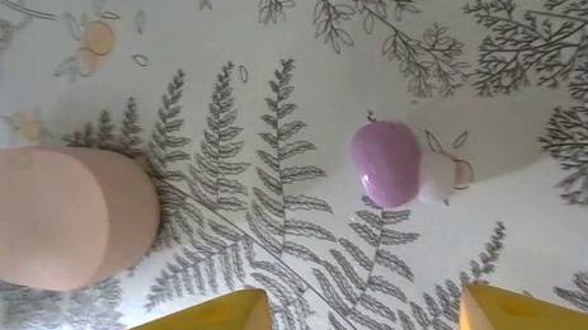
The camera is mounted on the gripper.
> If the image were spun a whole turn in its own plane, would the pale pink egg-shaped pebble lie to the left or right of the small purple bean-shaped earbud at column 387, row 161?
left
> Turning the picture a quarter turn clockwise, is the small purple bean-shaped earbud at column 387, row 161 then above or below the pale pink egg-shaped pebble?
below
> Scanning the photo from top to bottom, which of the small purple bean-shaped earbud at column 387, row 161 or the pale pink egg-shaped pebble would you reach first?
the small purple bean-shaped earbud
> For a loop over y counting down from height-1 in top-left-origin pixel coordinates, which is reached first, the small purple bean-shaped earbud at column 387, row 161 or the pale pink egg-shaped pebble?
the pale pink egg-shaped pebble
